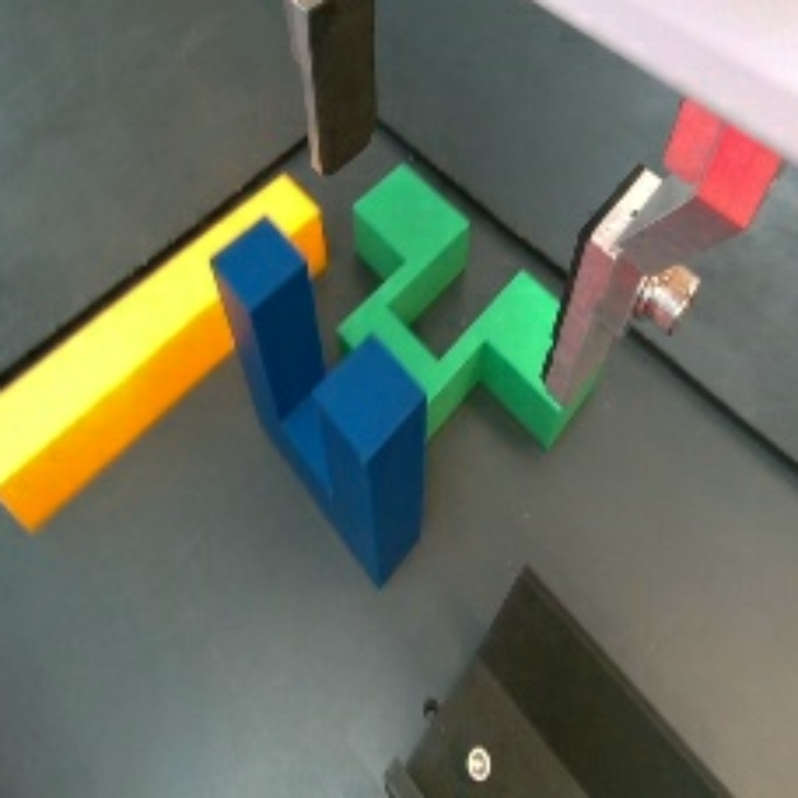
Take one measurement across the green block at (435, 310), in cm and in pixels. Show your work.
True span ≈ 16.0 cm
Edge pixels: (353, 229), (559, 434)
Span in the image = sqrt((559 - 353)^2 + (434 - 229)^2) = 291 px
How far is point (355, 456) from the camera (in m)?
0.192
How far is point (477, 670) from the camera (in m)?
0.244
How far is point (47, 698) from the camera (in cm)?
24.4
